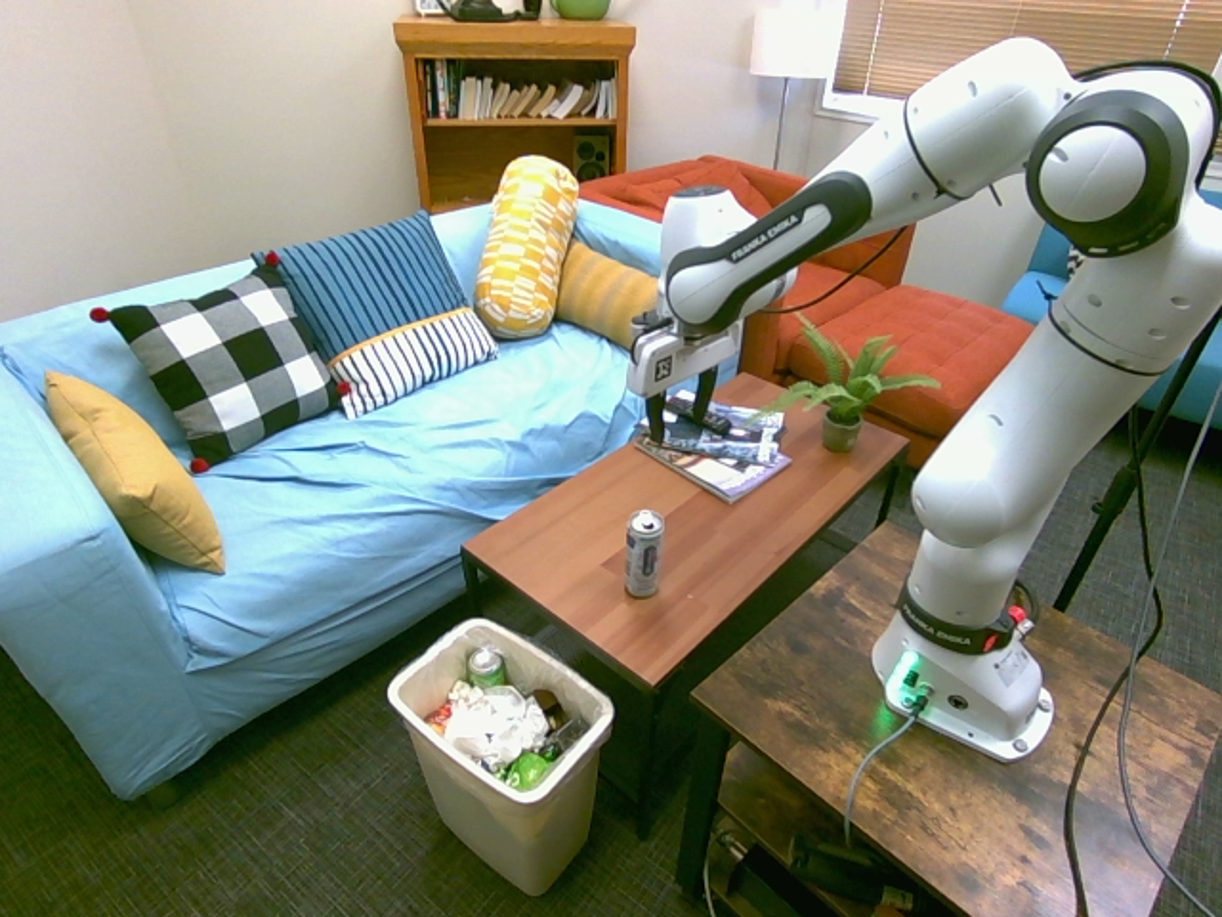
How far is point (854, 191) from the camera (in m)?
0.709
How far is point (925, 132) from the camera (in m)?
0.673
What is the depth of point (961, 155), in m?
0.665
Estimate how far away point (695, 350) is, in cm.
103.6
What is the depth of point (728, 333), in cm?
107.5
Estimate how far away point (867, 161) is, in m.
0.709
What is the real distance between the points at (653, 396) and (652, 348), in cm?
8.7
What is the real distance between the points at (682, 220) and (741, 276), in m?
0.153
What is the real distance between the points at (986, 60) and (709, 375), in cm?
53.5
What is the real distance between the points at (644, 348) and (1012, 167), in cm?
45.0
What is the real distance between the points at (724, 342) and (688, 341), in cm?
9.0
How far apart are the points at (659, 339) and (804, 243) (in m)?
0.274
